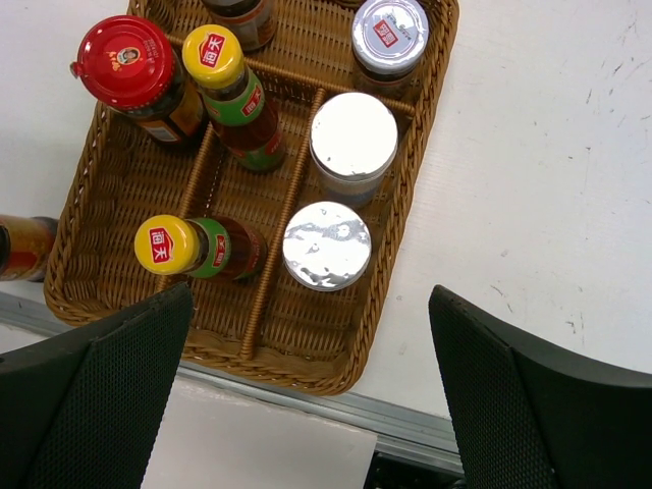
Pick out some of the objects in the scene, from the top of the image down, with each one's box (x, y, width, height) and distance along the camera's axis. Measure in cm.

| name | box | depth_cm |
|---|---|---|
| wicker basket | [45, 0, 413, 394] | 40.1 |
| white lid jar | [351, 0, 78, 98] | 31.6 |
| red lid jar | [70, 15, 135, 129] | 27.3 |
| yellow capped bottle | [182, 24, 103, 148] | 27.9 |
| brown glass jar | [116, 53, 92, 93] | 32.6 |
| silver lid jar | [310, 93, 88, 115] | 25.8 |
| silver lid jar | [283, 202, 89, 89] | 25.4 |
| yellow capped bottle | [134, 215, 133, 64] | 26.6 |
| brown glass jar | [0, 215, 58, 67] | 33.3 |

